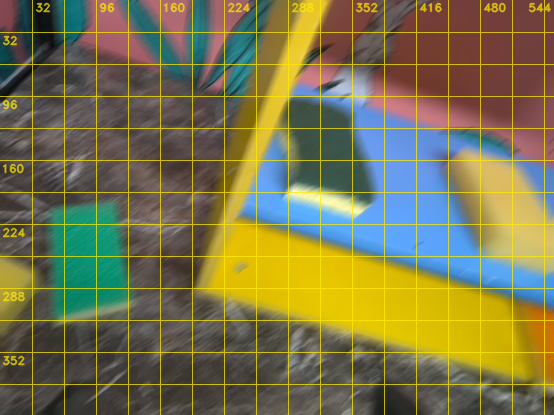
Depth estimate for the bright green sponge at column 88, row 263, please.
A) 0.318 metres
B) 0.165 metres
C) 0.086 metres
A
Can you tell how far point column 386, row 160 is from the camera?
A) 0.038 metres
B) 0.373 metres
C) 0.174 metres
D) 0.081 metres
B
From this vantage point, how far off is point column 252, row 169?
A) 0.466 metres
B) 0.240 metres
B
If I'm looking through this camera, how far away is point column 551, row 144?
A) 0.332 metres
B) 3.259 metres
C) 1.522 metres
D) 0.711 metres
D
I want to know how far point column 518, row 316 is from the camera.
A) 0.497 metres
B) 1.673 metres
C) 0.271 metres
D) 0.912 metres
A
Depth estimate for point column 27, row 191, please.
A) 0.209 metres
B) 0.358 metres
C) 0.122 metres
B
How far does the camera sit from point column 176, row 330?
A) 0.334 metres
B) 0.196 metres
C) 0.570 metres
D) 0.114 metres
A
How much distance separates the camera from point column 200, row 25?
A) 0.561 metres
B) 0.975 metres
A
